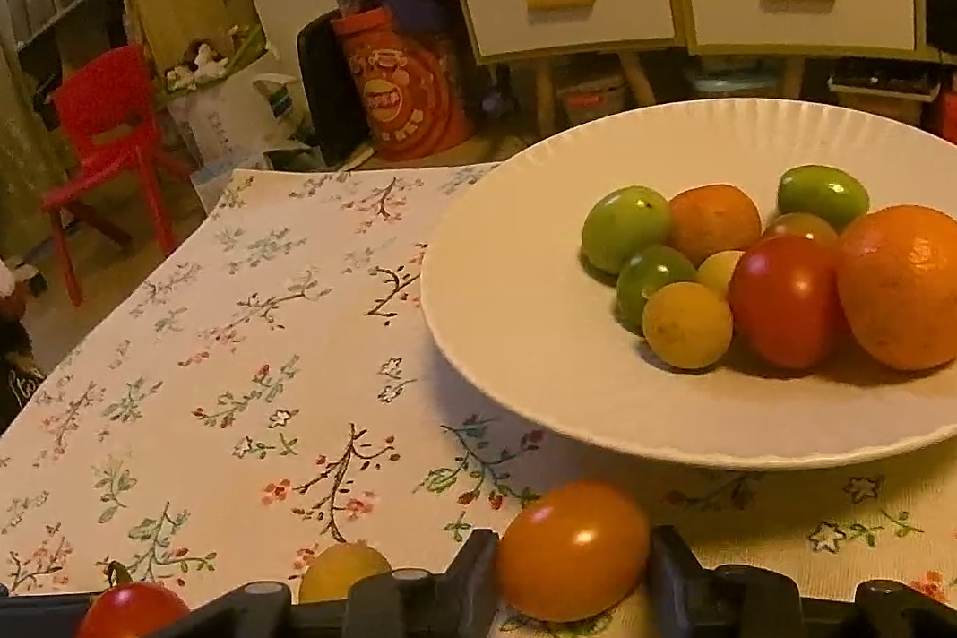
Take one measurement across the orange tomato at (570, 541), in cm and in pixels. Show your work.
Real size ≈ 3.0 cm
Edges: (557, 487), (590, 618)
Size in pixels = √((590 - 557)² + (618 - 487)²) = 135 px
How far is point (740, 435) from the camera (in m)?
0.146
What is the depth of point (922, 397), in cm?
14.6
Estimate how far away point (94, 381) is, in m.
0.293
